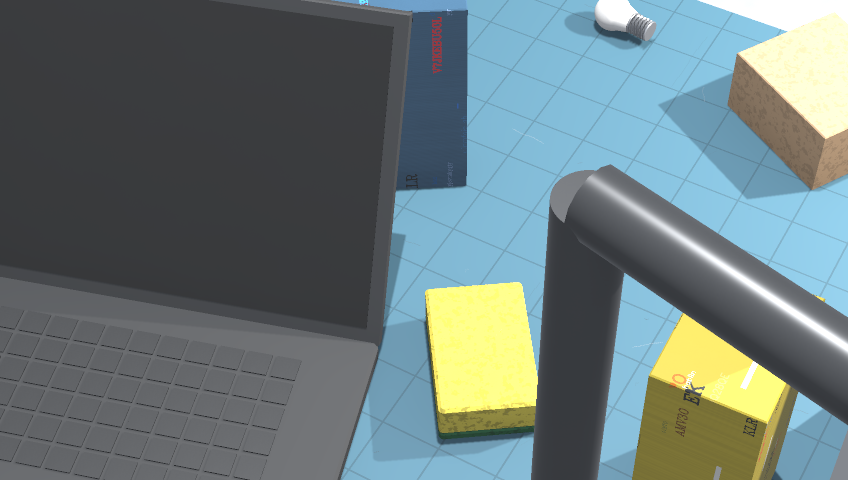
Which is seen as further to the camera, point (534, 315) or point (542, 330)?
point (534, 315)

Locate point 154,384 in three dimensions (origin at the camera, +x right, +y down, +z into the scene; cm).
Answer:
(-17.0, 9.1, 96.9)

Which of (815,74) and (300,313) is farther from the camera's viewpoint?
(815,74)

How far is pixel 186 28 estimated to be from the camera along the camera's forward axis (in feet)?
3.092

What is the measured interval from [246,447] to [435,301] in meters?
0.153

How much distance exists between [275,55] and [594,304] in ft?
1.632

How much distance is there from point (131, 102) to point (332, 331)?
19.4 centimetres

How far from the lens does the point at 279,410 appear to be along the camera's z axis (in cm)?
95.5

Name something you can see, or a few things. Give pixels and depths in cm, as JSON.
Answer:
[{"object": "box", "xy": [710, 412], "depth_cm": 77.4}, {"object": "bulb", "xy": [623, 19], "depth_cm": 117.5}]

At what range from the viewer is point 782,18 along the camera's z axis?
213.7cm

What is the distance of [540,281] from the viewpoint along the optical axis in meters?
1.035

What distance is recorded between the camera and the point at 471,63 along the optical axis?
117.6 centimetres

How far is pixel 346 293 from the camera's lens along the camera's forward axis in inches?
38.59

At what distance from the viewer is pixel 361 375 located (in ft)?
3.190

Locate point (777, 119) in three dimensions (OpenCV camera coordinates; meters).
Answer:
(0.250, -0.085, 1.088)

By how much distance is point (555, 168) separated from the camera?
1103mm

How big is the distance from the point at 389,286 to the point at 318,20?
0.661ft

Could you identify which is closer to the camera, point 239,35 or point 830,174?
point 239,35
